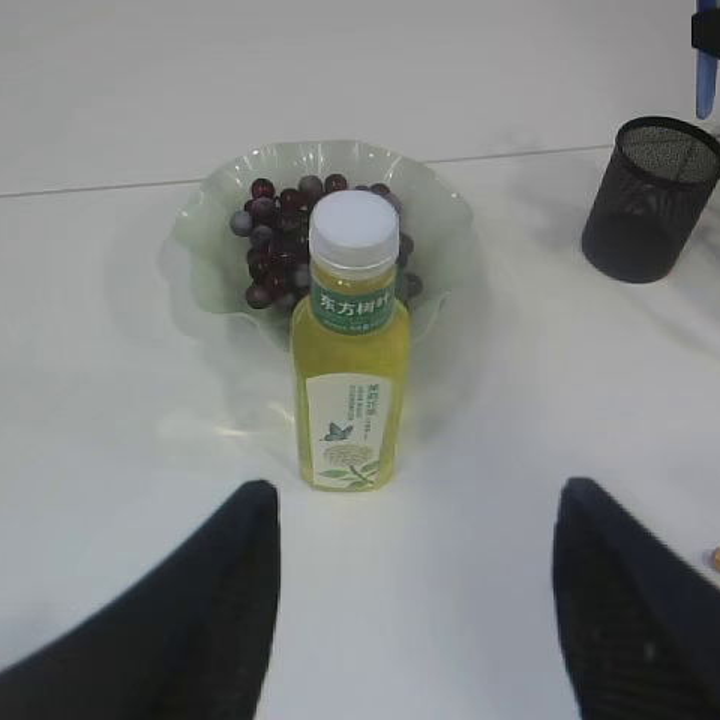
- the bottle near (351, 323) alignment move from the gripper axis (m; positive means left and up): (+0.03, -0.05)
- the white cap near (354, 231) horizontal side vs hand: left
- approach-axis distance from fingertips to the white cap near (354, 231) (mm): 213
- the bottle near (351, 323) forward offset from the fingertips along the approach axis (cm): 23
